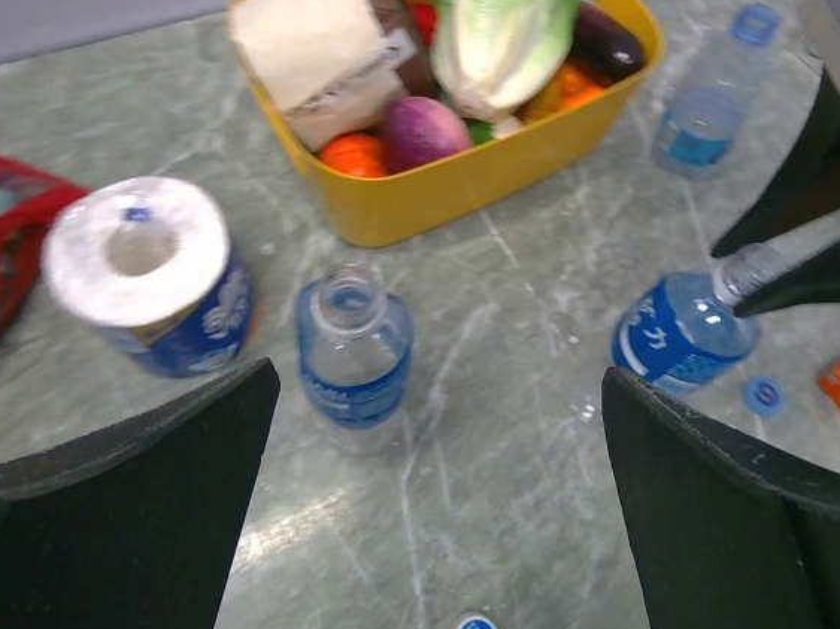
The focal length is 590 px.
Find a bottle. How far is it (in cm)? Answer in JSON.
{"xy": [707, 111], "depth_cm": 48.3}
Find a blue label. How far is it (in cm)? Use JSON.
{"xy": [194, 342], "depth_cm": 37.9}
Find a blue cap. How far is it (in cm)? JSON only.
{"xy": [757, 21], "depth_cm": 42.5}
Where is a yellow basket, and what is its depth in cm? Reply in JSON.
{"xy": [373, 212], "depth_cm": 41.7}
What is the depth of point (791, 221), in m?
0.26
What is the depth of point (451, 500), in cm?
41.3
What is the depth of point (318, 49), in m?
0.38
